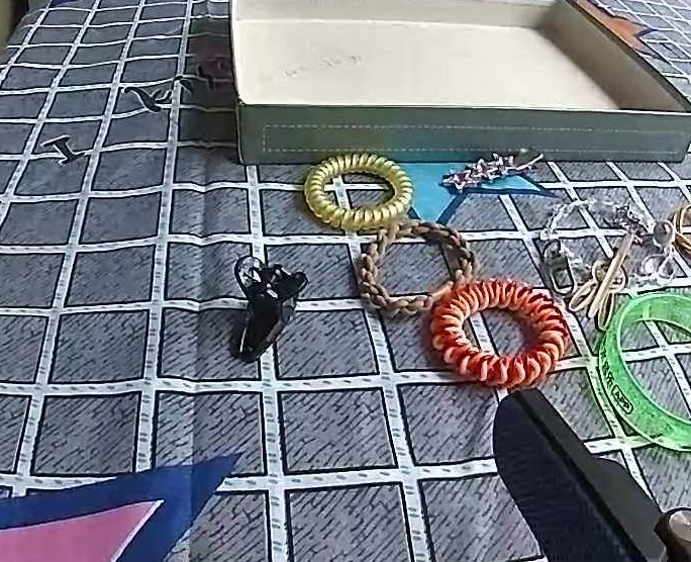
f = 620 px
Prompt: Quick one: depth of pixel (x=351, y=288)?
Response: 0.259 m.

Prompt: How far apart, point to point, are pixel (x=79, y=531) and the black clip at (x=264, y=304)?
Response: 0.105 m.

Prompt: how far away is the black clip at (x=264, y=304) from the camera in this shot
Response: 0.229 m.

